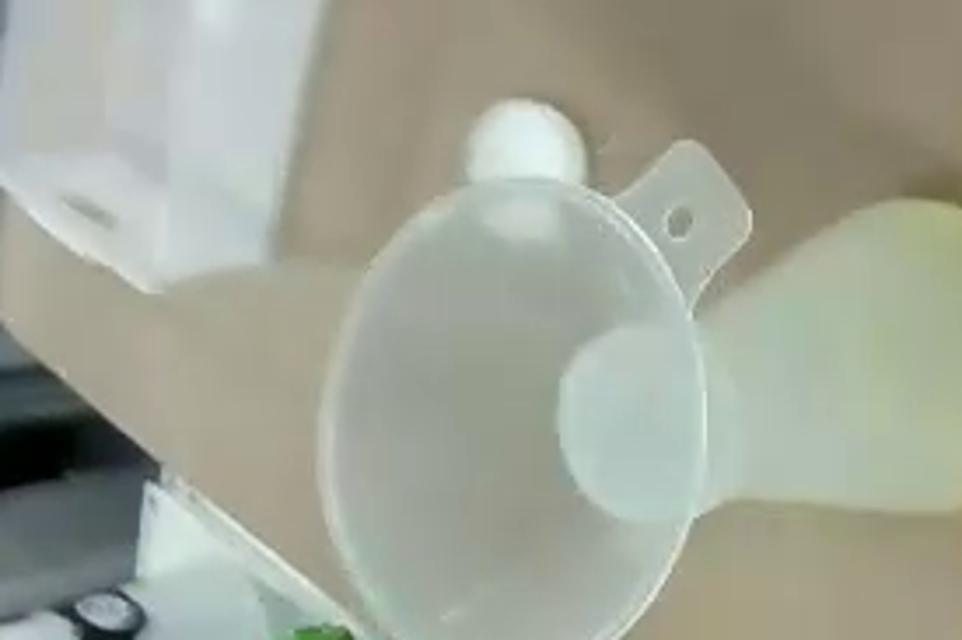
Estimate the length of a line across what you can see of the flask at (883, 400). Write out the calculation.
Physical span ≈ 10.8 cm
Edges: (880, 204), (886, 512)
Span in pixels = √((886 − 880)² + (512 − 204)²) = 308 px
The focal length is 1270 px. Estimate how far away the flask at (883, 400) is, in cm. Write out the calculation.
Depth = focal length × physical span ÷ span in pixels = 1270 × 10.8 ÷ 308 = 44.5 cm
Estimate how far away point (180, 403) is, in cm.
70.0
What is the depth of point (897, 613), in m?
0.440
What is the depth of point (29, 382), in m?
1.906
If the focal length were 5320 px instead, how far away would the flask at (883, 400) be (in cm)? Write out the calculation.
Depth = focal length × physical span ÷ span in pixels = 5320 × 10.8 ÷ 308 = 186.5 cm
